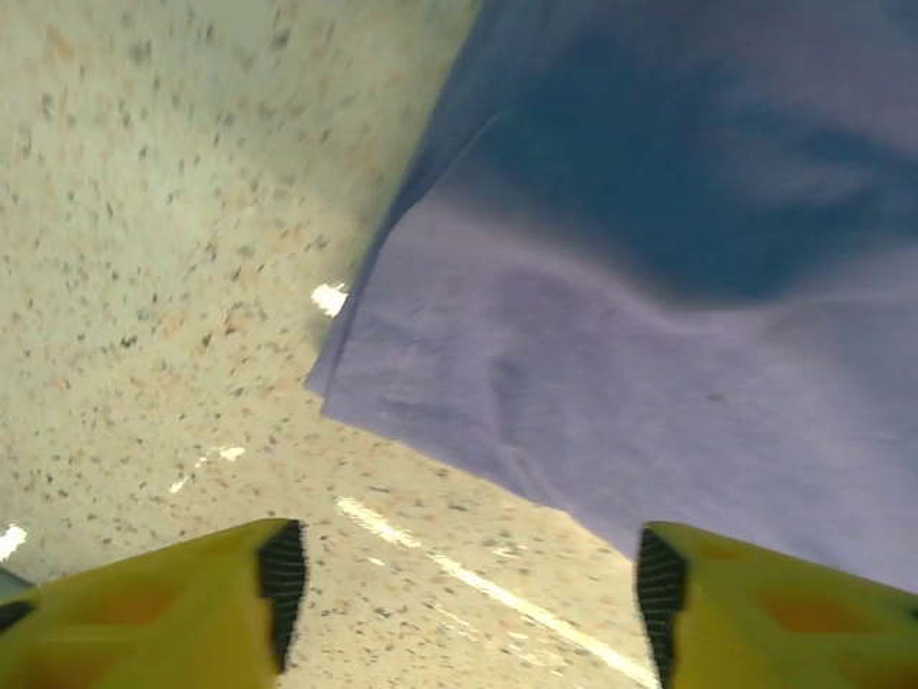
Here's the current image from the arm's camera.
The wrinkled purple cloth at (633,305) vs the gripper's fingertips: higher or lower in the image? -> The wrinkled purple cloth at (633,305) is higher in the image.
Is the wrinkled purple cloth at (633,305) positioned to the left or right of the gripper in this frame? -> Right for the wrinkled purple cloth at (633,305).
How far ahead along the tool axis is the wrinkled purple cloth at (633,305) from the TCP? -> 5.5 centimetres in the pointing direction.
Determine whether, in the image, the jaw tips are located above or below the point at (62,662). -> In the image, the jaw tips are above the point at (62,662).
